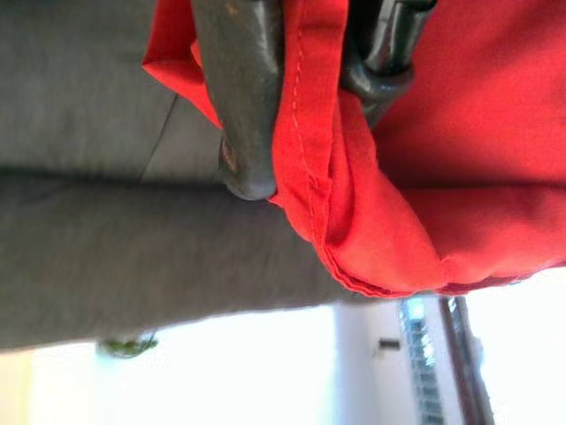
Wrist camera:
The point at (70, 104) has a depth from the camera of 16 in.
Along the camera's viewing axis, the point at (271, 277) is 22 in out.
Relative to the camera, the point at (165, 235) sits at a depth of 18 in.
